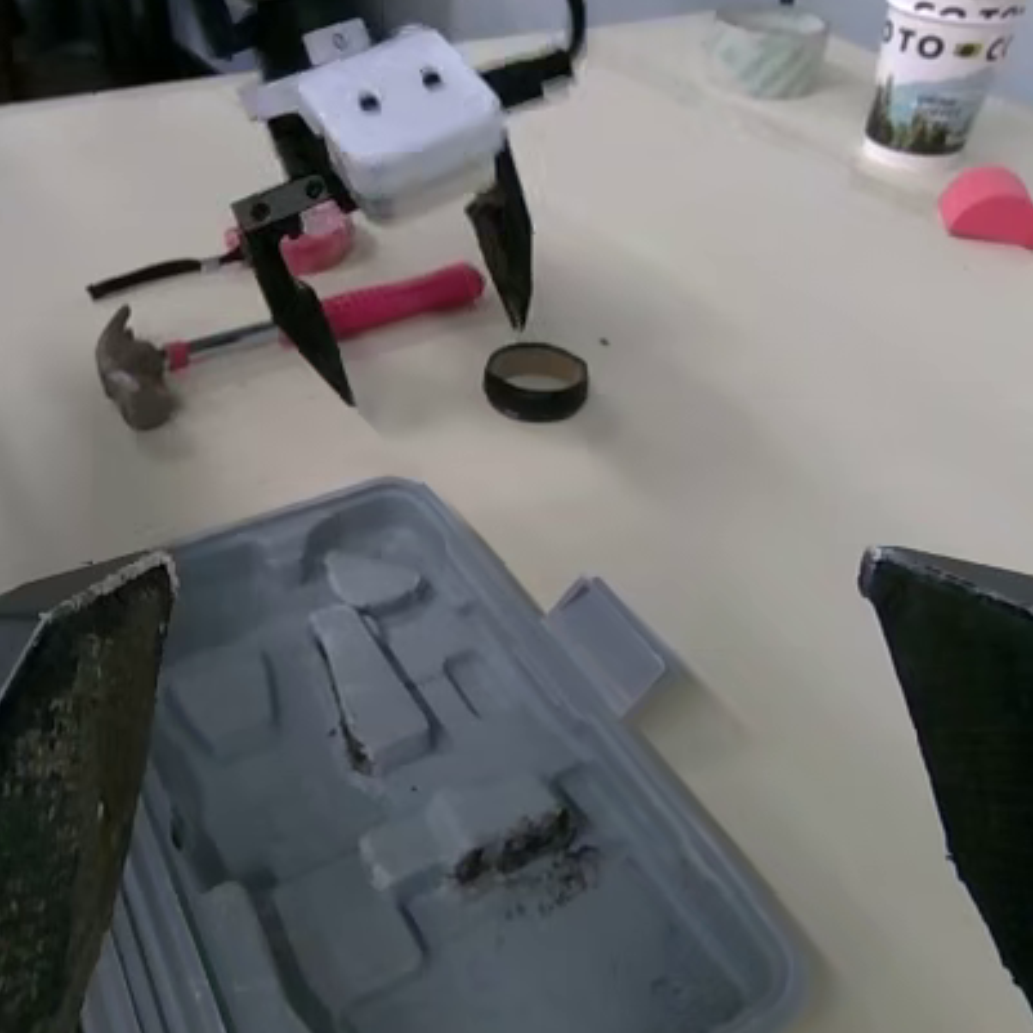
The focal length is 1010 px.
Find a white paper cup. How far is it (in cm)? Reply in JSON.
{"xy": [941, 65], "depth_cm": 52.5}
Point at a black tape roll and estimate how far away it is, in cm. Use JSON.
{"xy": [534, 379], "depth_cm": 40.0}
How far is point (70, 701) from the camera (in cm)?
7.4
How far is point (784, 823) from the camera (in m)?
0.254
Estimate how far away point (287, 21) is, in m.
0.305
